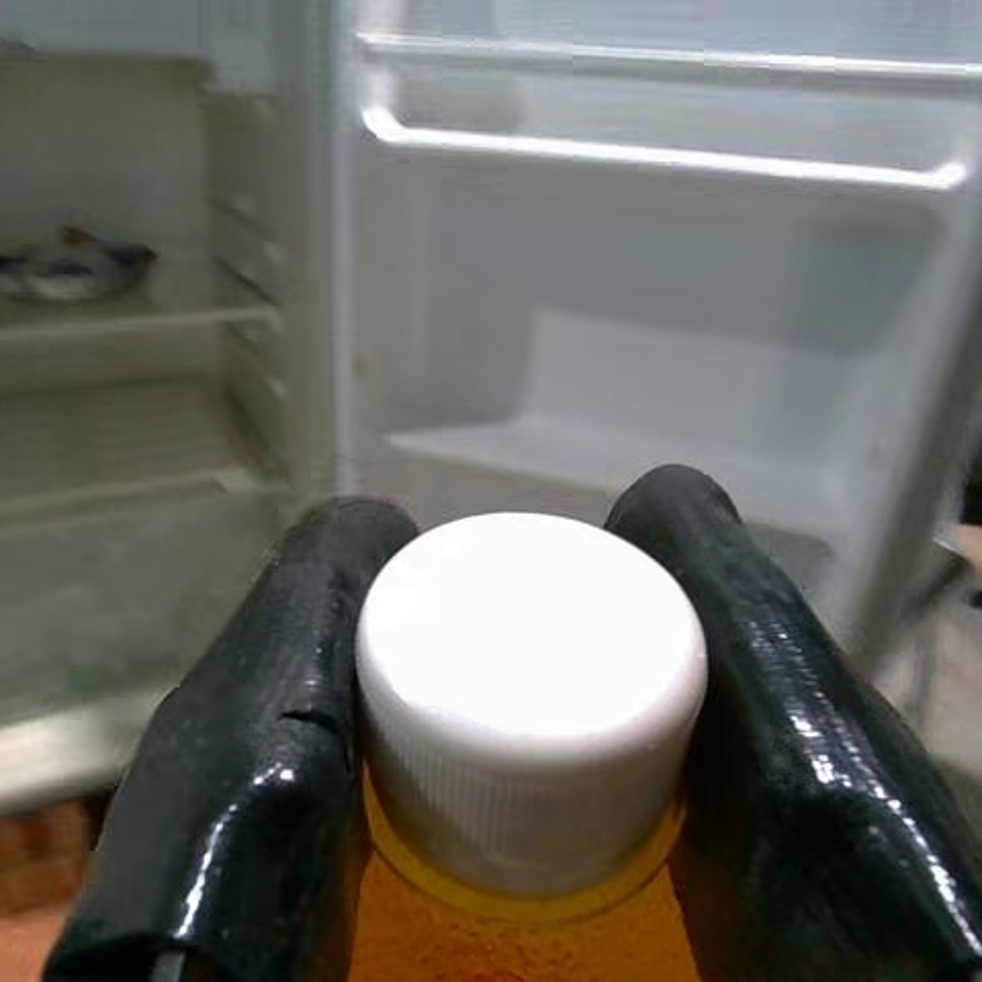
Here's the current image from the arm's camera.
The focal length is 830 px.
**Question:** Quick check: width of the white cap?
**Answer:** Maybe 0.026 m.

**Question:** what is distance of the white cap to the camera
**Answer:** The camera is 0.064 m from the white cap.

